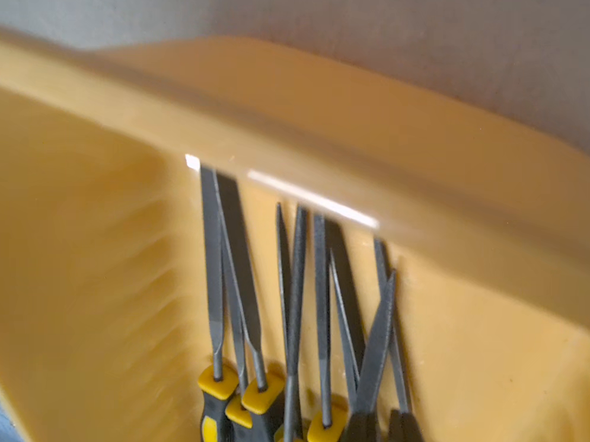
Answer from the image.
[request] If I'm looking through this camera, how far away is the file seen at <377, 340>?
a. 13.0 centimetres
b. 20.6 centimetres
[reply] a. 13.0 centimetres
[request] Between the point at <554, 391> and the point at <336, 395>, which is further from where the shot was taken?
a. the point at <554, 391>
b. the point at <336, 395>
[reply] b. the point at <336, 395>
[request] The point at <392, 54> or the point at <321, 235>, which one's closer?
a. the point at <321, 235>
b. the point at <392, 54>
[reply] b. the point at <392, 54>
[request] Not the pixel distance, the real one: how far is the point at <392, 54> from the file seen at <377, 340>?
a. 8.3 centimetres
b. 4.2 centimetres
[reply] a. 8.3 centimetres
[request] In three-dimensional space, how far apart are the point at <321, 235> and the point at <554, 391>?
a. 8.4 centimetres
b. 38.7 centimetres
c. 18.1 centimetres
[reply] a. 8.4 centimetres
